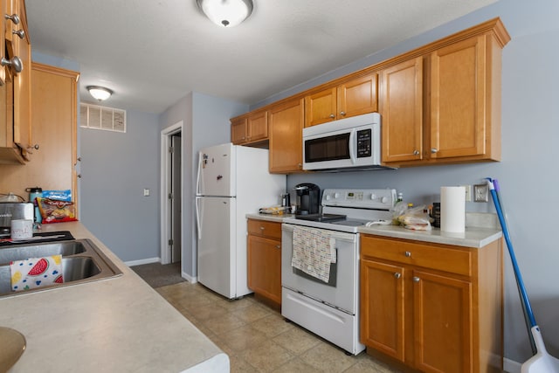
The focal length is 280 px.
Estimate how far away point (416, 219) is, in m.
2.01
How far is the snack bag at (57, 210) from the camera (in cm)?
225.6
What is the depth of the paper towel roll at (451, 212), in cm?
177.9
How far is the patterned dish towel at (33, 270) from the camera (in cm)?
107.9
